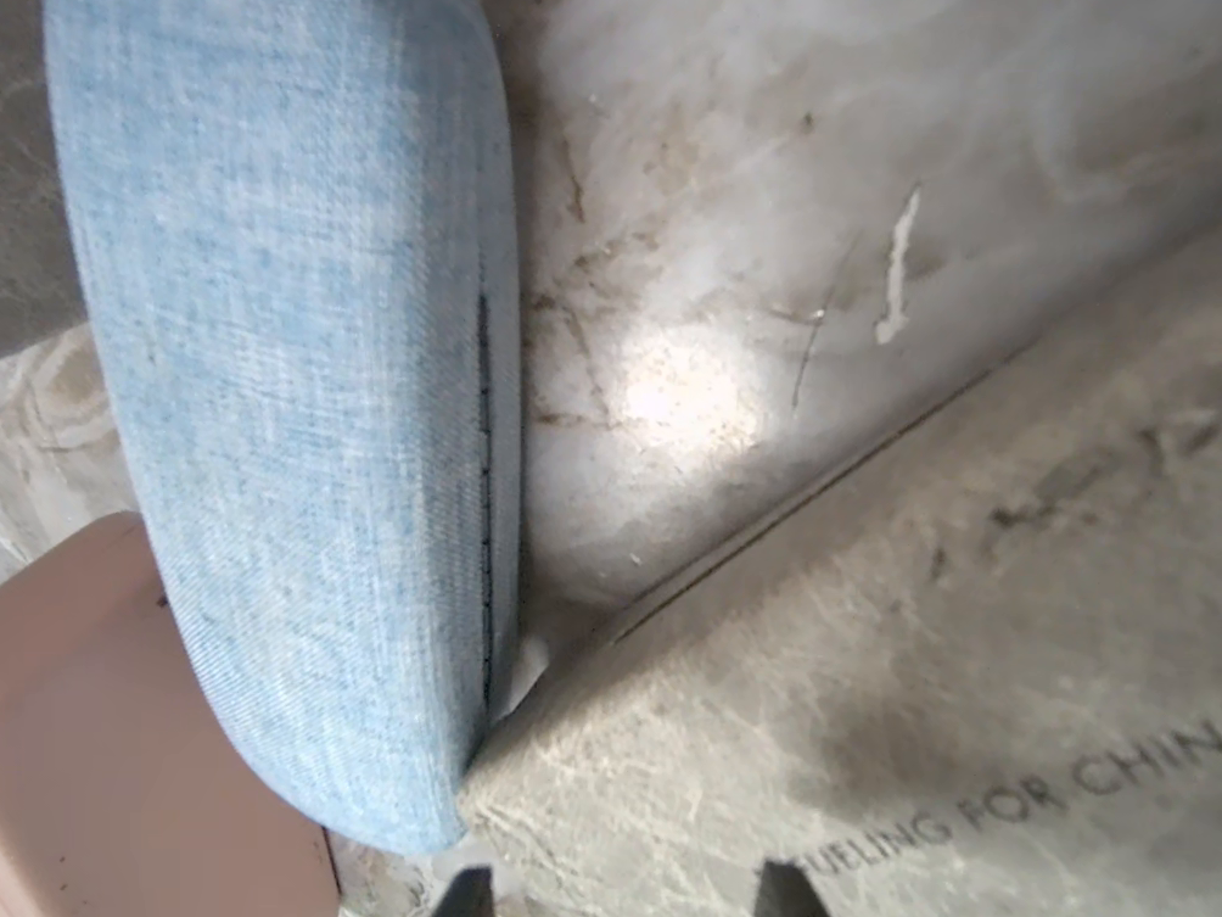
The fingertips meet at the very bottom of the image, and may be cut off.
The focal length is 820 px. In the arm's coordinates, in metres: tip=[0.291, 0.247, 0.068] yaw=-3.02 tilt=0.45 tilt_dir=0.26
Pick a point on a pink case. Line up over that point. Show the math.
Pink case: at (51, 766)
Spot straight below the gripper: (696, 786)
Gap right in the picture ≈ -0.121 m
Gap up in the picture ≈ -0.036 m (as if seen from straight overhead; perspective puts the point's pixel above the landing spot)
Picture right, in the arm's axes = (cos(yaw), sin(yaw)) = (cos(-3.02), sin(-3.02)) = (-0.993, -0.121)
Picture up, in the arm's axes = (-sin(yaw), cos(yaw)) = (0.121, -0.993)
Move = gap right * picture right + gap up * picture up = -0.121 * (-0.993, -0.121) + (-0.036) * (0.121, -0.993) = (0.116, 0.050) m
Target = tip + move = (0.291, 0.247) + (0.116, 0.050) = (0.407, 0.297) m
Length of the move = sqrt(0.116^2 + 0.050^2) = 0.126 m
Lined up before moving (within 0.02 m)? 0.126 >= 0.02, so no
